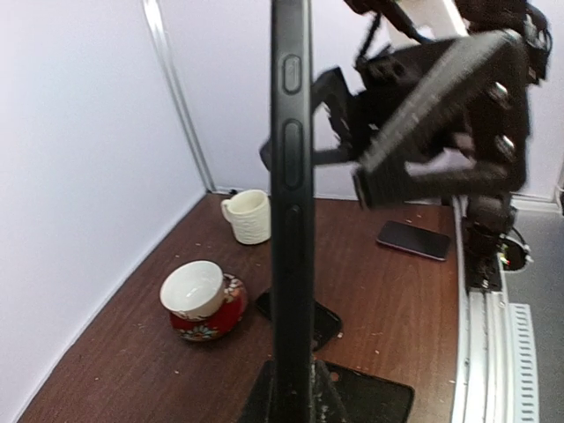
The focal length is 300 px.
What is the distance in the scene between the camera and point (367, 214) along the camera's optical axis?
656 mm

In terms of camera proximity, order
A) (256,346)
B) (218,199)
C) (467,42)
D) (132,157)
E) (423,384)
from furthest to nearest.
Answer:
(218,199)
(132,157)
(256,346)
(423,384)
(467,42)

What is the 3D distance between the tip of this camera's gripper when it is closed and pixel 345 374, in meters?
0.331

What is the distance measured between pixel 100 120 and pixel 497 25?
0.741 m

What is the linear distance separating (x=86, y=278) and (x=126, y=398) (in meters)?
0.315

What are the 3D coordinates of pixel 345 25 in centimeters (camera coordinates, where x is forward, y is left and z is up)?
(52.3, -11.5, 40.6)

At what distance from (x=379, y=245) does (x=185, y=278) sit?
37.8cm

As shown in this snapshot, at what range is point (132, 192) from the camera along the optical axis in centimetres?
68.6

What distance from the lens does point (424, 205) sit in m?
0.636

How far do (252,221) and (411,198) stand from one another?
1.760 feet

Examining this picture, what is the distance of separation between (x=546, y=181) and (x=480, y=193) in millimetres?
691

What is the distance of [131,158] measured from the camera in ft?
2.220

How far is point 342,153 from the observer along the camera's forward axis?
18.5 centimetres

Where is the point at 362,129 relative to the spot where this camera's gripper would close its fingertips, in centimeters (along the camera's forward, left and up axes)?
(9.5, -4.7, 11.3)

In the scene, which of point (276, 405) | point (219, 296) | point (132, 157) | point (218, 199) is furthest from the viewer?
point (218, 199)

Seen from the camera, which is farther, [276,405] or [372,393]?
[372,393]

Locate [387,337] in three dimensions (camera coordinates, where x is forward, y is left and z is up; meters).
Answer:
(0.408, -0.146, -0.177)

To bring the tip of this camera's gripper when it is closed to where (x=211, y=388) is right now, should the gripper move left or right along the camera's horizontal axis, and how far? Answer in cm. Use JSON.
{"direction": "left", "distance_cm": 12.0}

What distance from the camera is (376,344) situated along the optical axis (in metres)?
0.403

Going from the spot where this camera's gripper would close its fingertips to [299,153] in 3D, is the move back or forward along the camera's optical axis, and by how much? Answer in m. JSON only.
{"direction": "back", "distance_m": 0.039}

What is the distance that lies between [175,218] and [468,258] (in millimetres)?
750

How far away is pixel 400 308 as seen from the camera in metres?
0.443

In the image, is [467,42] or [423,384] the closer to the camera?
[467,42]

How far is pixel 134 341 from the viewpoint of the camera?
48.3cm

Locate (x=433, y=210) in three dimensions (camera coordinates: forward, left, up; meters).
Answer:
(0.616, -0.322, 0.023)

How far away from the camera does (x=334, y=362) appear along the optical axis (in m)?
0.395

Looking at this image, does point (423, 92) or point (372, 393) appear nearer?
point (423, 92)
